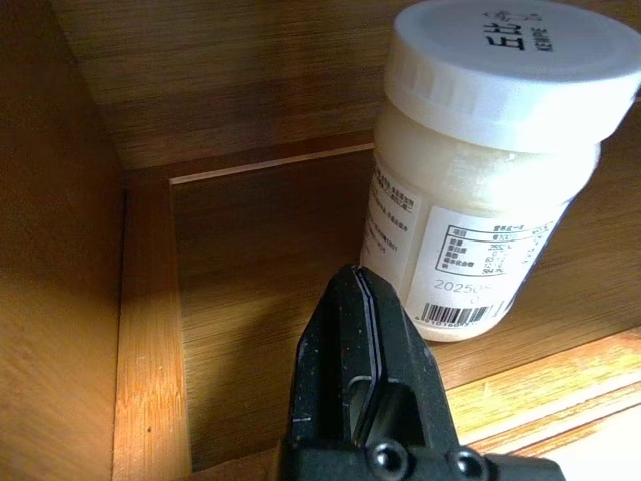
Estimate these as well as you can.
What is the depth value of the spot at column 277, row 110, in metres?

0.231 metres

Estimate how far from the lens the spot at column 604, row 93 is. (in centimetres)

7.9 centimetres

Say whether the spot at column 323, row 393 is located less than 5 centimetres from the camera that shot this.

no

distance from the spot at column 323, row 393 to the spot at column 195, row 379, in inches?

3.3 inches

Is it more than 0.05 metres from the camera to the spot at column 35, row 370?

yes

